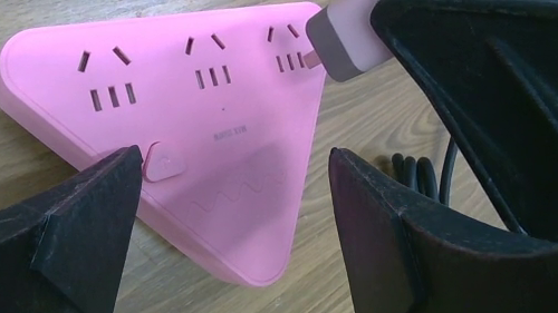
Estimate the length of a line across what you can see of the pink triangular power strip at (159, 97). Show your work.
Actual span ≈ 8.7 cm
Edge pixels: (152, 18), (172, 243)
Span in the image = √((172 - 152)² + (243 - 18)²) = 226 px
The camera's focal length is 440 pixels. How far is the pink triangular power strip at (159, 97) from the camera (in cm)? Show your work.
Depth = focal length × actual span / span in the image = 440 × 8.7 / 226 = 16.9 cm
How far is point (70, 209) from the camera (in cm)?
9.3
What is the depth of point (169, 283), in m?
0.203
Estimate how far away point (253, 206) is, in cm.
17.9
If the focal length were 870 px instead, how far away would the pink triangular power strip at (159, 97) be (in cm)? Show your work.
Depth = focal length × actual span / span in the image = 870 × 8.7 / 226 = 33.5 cm
